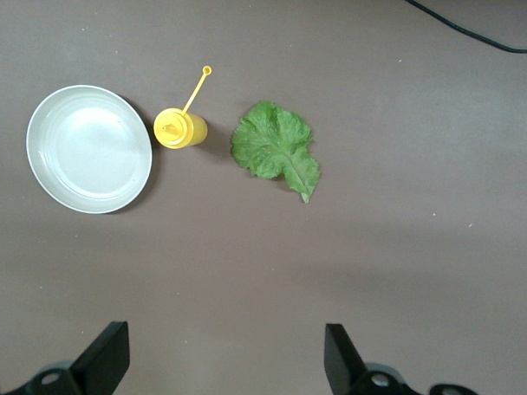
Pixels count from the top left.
A tight bounding box around the green lettuce leaf must grow to also include the yellow squeeze bottle at column 178, row 129. Which side edge has to be pushed outward, the left or right one?
Left
Turn the picture a quarter turn clockwise: would the green lettuce leaf be below or above the yellow squeeze bottle at column 178, row 129?
Below
